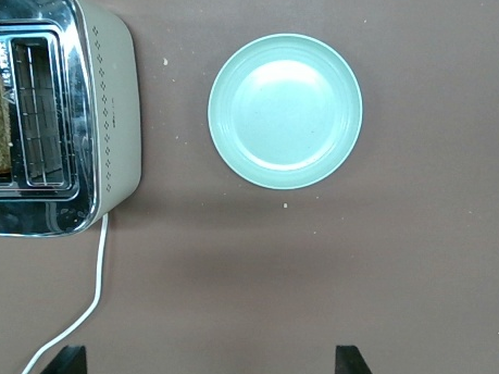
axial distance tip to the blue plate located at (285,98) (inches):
15.9
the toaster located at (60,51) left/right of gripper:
left
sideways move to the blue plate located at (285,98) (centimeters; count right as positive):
7.0
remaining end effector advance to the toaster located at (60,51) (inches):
9.2
